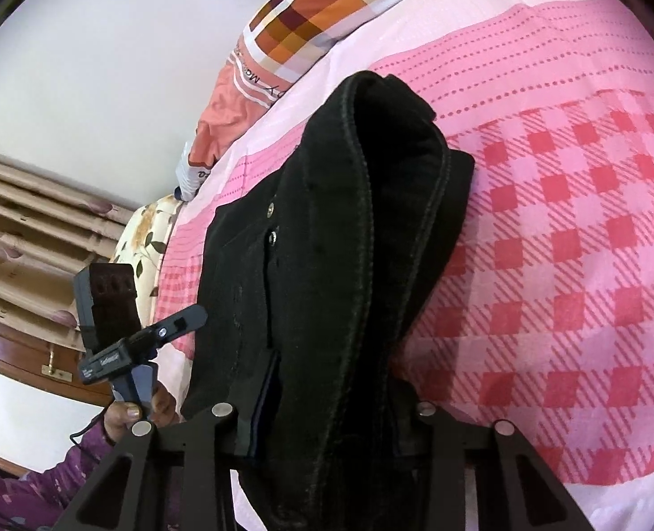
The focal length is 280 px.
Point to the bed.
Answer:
(568, 251)

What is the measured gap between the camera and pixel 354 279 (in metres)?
0.073

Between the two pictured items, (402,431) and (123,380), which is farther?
(123,380)

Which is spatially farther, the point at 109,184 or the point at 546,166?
the point at 109,184

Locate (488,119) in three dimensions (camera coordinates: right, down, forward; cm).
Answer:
(8.3, -7.8, 11.2)

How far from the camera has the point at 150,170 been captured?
82.1 centimetres

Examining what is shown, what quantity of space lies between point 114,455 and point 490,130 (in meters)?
0.194

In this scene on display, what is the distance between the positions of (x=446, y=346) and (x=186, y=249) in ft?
1.792

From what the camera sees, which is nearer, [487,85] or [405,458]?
[405,458]

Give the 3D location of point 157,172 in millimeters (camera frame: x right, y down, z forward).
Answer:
(-607, -350, 836)

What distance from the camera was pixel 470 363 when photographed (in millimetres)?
89

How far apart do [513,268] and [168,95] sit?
79.1 centimetres

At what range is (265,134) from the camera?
38.1 cm

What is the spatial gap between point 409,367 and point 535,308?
2.25 inches

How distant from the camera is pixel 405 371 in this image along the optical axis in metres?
0.109

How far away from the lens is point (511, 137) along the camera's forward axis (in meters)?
0.099

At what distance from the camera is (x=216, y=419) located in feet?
0.221

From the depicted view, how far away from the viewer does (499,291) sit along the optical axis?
0.293 feet
